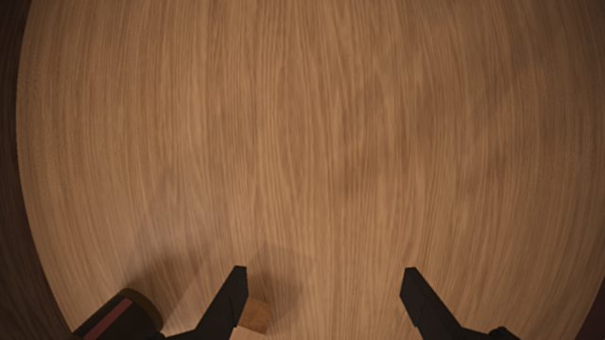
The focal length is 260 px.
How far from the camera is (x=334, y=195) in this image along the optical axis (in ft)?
0.59

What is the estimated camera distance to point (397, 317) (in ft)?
0.64

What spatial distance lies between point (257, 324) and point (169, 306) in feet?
0.35

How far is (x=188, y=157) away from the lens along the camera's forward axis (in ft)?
0.60

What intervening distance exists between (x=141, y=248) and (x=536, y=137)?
0.38m

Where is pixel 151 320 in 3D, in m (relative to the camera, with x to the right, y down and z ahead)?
(-0.151, 0.151, 0.193)

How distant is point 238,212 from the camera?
0.611 feet

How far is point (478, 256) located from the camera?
18.2cm

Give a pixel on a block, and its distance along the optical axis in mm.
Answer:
(252, 321), 170 mm

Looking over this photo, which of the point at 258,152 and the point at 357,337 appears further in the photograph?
the point at 357,337

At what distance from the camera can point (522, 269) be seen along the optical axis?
182 millimetres

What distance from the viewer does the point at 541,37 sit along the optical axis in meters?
0.15

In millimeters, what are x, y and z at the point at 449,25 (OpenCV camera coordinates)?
(116, -114, 155)

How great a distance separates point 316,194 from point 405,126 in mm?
80

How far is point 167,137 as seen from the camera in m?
0.18

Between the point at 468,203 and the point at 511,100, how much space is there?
3.84 inches
